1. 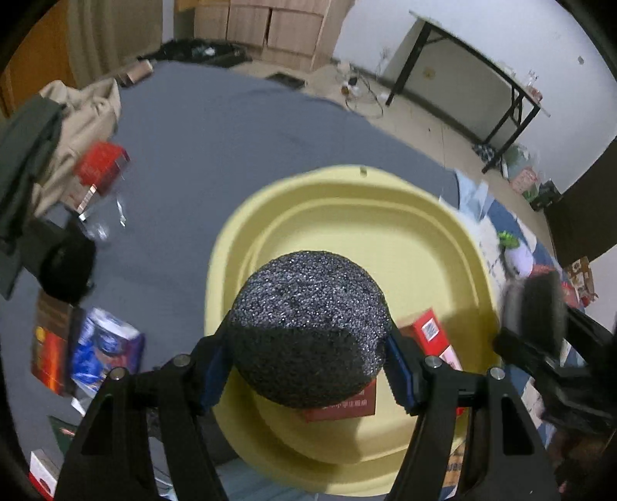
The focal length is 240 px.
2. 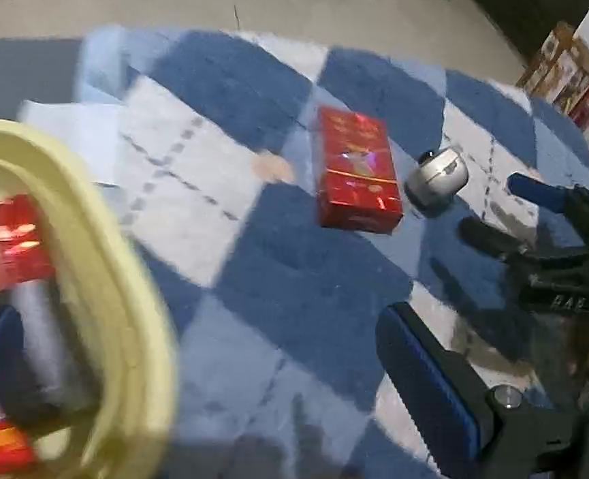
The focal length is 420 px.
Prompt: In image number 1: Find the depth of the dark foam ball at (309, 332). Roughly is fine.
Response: 88 mm

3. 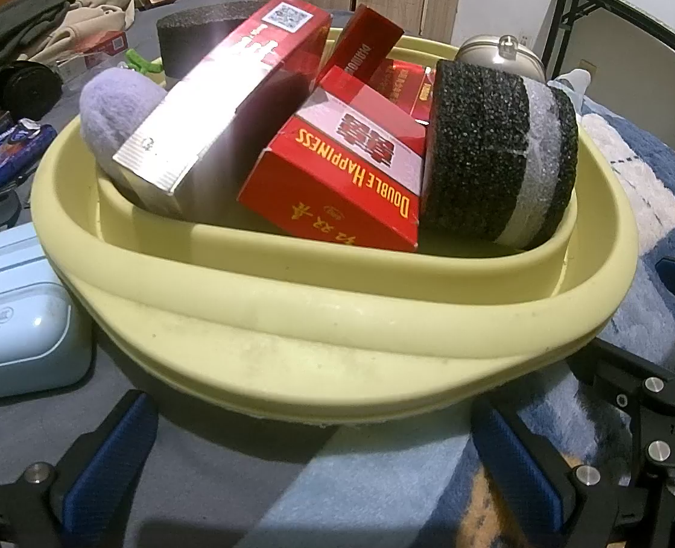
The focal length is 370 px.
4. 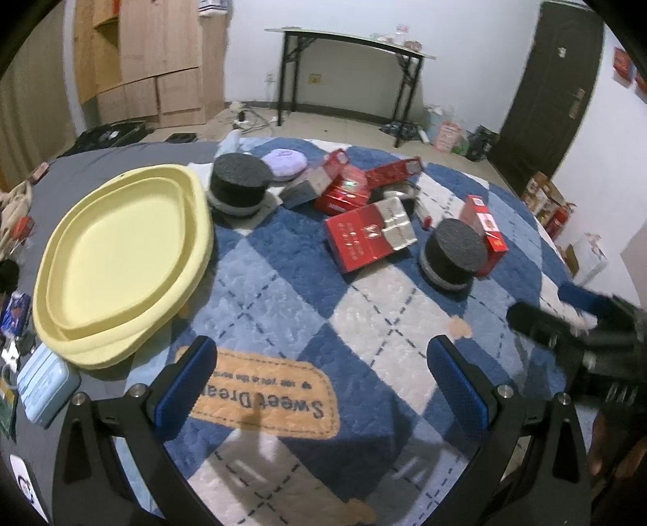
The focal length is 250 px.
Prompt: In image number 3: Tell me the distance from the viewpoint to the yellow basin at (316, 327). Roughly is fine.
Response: 70 mm

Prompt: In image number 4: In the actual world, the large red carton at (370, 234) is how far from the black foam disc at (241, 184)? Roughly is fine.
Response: 145 mm

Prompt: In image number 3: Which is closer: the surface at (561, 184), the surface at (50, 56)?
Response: the surface at (561, 184)

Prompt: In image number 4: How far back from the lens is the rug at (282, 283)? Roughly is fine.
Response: 247 mm

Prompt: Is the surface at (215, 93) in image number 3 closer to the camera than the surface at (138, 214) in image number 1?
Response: yep

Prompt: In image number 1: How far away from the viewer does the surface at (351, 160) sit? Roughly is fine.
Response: 253 mm

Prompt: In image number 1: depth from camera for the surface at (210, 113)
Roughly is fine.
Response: 240 mm

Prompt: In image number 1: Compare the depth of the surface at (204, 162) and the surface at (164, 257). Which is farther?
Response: the surface at (204, 162)

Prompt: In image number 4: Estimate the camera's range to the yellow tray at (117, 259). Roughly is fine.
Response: 230 mm

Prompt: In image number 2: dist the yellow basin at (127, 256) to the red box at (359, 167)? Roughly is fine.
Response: 166 mm

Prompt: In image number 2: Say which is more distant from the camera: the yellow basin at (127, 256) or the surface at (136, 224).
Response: the surface at (136, 224)

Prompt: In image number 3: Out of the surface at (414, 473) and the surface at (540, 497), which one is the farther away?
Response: the surface at (414, 473)

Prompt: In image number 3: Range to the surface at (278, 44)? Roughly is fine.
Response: 92 mm

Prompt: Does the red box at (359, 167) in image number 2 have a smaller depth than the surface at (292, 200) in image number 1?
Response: nope

